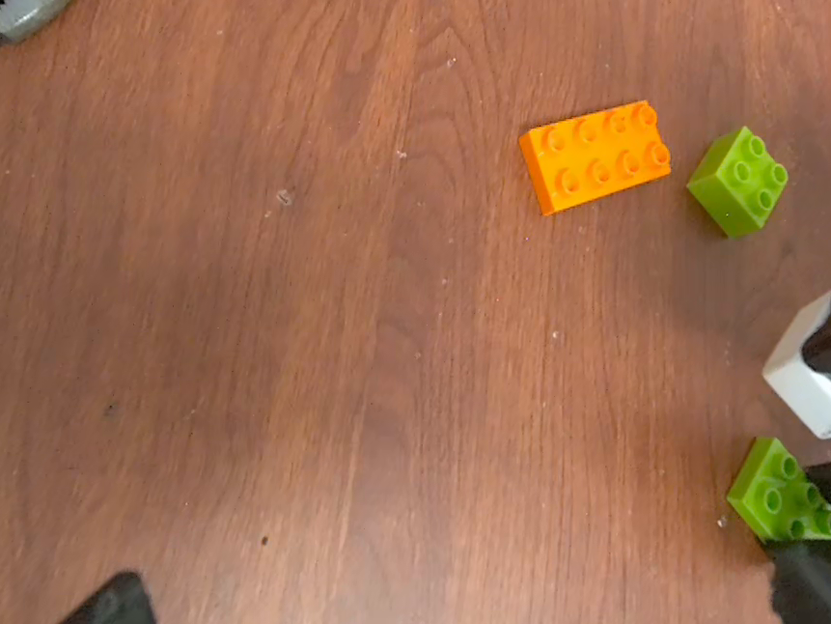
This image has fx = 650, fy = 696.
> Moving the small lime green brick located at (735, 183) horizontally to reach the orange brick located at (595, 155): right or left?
left
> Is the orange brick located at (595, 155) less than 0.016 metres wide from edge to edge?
no
